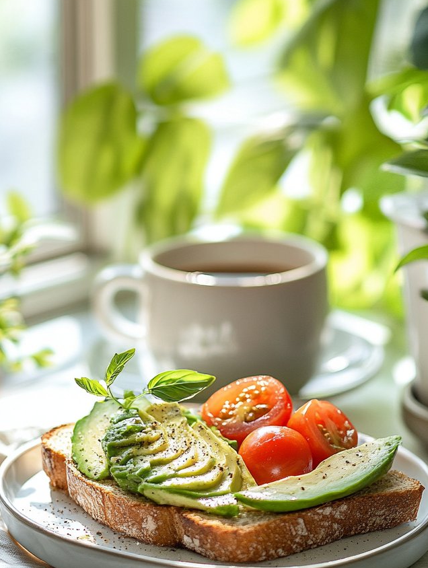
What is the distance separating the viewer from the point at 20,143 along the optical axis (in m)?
1.08

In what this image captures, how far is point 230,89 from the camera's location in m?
1.03

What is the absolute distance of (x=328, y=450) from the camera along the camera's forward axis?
1.75 ft

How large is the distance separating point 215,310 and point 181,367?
0.19ft

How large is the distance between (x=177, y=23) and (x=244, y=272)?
0.46 meters

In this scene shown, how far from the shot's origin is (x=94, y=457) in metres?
0.53

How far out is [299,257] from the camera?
785 mm

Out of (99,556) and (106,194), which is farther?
(106,194)

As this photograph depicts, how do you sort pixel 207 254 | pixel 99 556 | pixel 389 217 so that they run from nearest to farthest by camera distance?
1. pixel 99 556
2. pixel 389 217
3. pixel 207 254

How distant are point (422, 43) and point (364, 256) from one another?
1.20 feet

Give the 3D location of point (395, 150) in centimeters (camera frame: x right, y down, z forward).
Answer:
(18, -13, 93)

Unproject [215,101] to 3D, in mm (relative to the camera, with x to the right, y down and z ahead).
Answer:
(1, -219, 1145)

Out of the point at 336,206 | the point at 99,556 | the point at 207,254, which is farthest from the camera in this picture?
the point at 336,206

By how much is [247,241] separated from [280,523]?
383 mm

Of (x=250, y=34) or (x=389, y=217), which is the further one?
(x=250, y=34)

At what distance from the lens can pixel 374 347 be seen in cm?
80

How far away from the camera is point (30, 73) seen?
107 cm

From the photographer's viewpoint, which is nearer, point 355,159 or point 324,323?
point 324,323

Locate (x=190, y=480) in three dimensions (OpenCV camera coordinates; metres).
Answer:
(-0.01, 0.10, 0.48)

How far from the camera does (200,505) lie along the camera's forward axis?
47 centimetres

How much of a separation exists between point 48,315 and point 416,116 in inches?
18.4

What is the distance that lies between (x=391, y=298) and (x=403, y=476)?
1.59 ft

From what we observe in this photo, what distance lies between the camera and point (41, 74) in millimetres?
1086
